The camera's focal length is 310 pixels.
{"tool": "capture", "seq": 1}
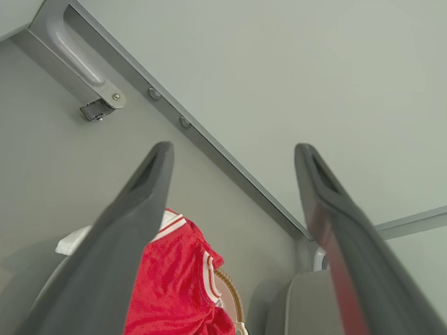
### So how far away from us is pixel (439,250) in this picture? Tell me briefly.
From the viewpoint of this photo, pixel (439,250) is 88.7cm away.

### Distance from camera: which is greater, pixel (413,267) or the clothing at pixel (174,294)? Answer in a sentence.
Of pixel (413,267) and the clothing at pixel (174,294), the one farther from the camera is pixel (413,267).

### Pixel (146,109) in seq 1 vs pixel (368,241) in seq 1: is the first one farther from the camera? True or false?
True.

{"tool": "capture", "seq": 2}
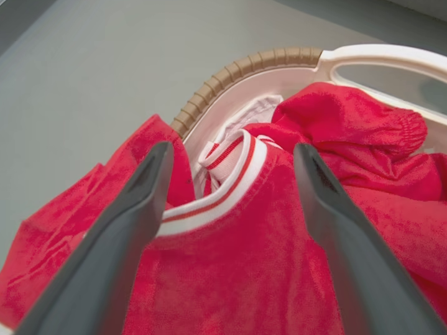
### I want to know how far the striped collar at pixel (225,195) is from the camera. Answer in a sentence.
Measured from the camera, the striped collar at pixel (225,195) is 13.3cm away.

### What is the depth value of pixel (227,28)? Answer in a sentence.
By my estimate, pixel (227,28) is 37.2cm from the camera.

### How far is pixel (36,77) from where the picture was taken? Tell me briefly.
Measured from the camera, pixel (36,77) is 37.5cm away.

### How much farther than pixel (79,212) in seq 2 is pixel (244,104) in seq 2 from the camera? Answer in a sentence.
Pixel (244,104) in seq 2 is more remote from the camera than pixel (79,212) in seq 2 by 6.4cm.

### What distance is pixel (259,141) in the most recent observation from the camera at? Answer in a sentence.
The depth of pixel (259,141) in the most recent observation is 15.2cm.

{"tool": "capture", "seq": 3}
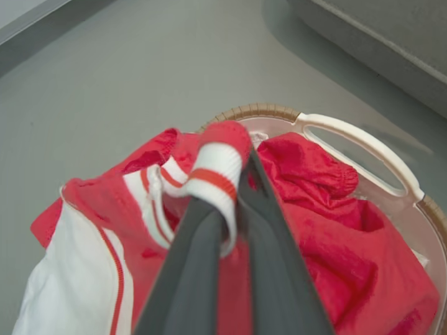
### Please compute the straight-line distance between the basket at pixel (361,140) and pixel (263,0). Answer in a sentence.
The distance separating the basket at pixel (361,140) and pixel (263,0) is roughly 38.3cm.

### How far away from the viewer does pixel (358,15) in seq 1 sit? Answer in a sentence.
Seen from the camera, pixel (358,15) in seq 1 lies at a depth of 49.5cm.

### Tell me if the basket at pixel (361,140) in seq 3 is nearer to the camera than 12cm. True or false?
False.

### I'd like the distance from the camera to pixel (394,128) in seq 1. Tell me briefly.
The depth of pixel (394,128) in seq 1 is 64.1cm.

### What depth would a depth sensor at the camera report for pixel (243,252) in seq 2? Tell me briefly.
The camera depth at pixel (243,252) in seq 2 is 15.3cm.

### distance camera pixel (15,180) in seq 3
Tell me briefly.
From the lens, pixel (15,180) in seq 3 is about 39.2cm away.

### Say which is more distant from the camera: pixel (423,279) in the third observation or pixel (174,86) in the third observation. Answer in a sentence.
Between pixel (423,279) in the third observation and pixel (174,86) in the third observation, the greater distance from the camera belongs to pixel (174,86) in the third observation.

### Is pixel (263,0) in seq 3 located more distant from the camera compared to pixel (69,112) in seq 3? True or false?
True.

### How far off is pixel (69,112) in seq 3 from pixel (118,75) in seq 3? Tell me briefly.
Straight-line distance, pixel (118,75) in seq 3 to pixel (69,112) in seq 3: 8.8cm.

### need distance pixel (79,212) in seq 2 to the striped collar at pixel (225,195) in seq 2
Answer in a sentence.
Measured point to point, pixel (79,212) in seq 2 and the striped collar at pixel (225,195) in seq 2 are 6.2cm apart.

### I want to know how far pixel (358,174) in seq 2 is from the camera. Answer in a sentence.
By my estimate, pixel (358,174) in seq 2 is 16.6cm from the camera.

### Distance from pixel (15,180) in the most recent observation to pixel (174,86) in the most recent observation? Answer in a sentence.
Between pixel (174,86) in the most recent observation and pixel (15,180) in the most recent observation, the distance is 24.5cm.

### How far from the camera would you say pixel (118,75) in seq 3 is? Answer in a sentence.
Looking through the camera, pixel (118,75) in seq 3 is about 44.8cm away.

